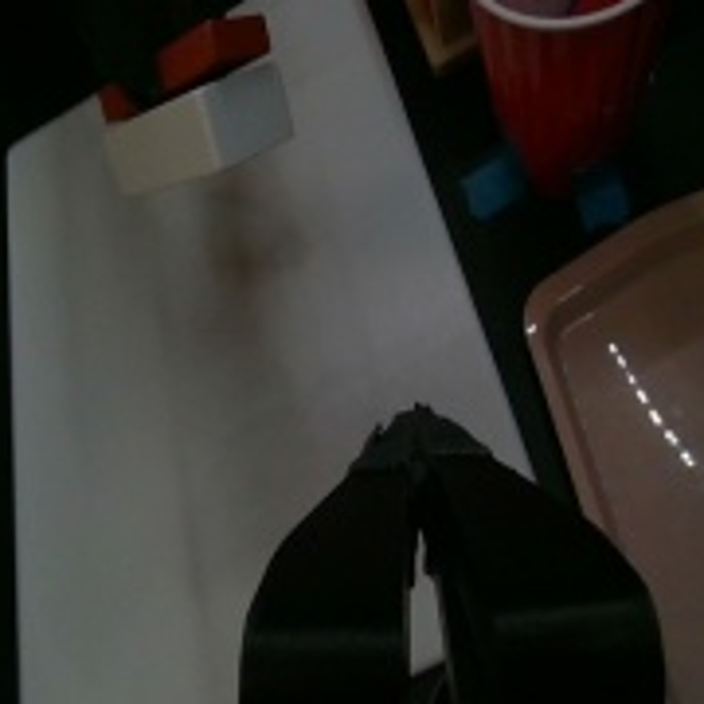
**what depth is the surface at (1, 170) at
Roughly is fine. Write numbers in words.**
forty-six centimetres

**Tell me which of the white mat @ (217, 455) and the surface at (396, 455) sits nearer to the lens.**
the surface at (396, 455)

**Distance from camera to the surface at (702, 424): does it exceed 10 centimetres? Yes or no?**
yes

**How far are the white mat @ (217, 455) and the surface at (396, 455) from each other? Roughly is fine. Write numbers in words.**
twenty-two centimetres

